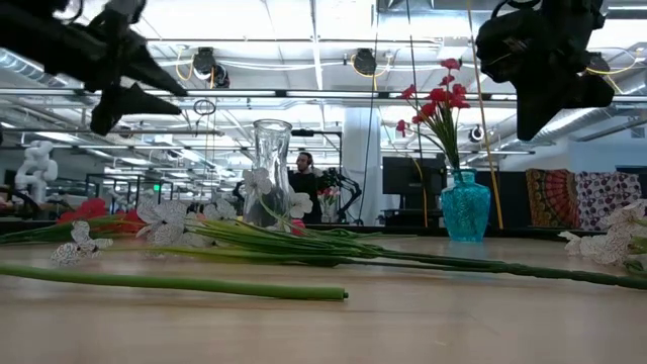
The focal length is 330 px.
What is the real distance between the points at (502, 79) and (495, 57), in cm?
4.7
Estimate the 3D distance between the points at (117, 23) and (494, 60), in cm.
42.7
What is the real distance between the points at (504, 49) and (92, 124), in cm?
52.6
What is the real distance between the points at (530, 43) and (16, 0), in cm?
55.3
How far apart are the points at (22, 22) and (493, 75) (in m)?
0.55
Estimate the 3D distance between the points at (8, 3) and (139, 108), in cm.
15.8
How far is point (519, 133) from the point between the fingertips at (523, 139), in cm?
0.7
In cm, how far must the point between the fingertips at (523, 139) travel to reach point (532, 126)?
1.7
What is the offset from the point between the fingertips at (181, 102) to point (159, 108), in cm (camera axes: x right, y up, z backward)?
-2.7, -0.9, 0.6
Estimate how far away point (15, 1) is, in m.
0.36
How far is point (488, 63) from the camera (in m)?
0.41
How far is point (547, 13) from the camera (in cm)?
35.4
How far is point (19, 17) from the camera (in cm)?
35.7
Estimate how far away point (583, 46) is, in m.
0.34
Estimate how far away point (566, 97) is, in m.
0.35
